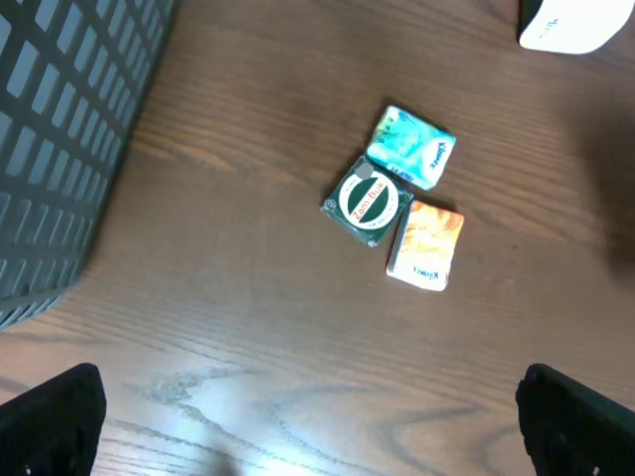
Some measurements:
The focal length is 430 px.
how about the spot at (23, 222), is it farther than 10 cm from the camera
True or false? true
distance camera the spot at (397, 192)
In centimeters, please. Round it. Depth: 41 cm.
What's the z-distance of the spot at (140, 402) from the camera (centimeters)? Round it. It's roughly 39 cm from the lens.
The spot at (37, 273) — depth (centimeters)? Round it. It's roughly 29 cm from the lens.
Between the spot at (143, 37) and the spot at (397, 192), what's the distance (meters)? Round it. Looks like 0.26 m.
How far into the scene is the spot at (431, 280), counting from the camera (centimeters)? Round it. Close to 40 cm.
